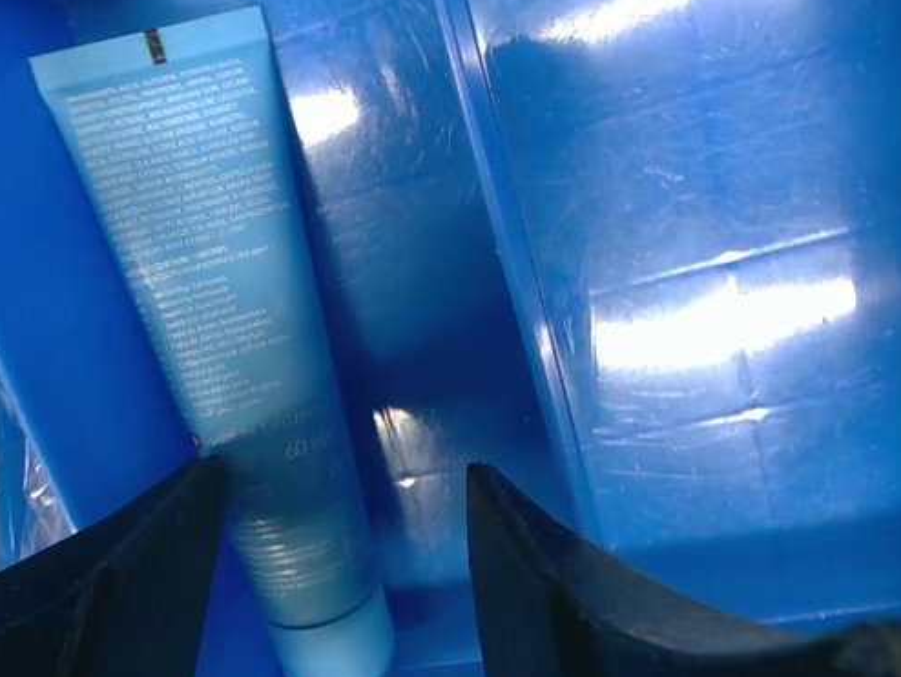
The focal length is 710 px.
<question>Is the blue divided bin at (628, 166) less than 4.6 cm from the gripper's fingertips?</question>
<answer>No</answer>
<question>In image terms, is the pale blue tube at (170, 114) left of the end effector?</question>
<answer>Yes</answer>
